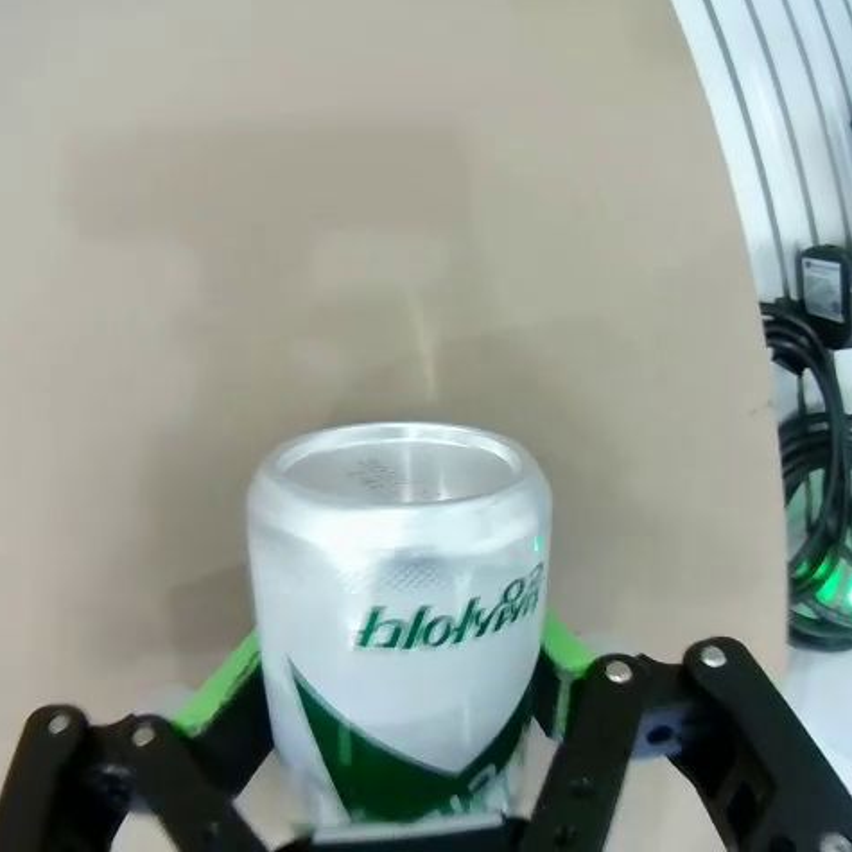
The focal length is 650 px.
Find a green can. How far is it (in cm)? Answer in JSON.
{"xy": [400, 619], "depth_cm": 8.6}
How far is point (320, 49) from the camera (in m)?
0.110
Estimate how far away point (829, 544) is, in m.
0.281
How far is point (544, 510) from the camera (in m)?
0.097
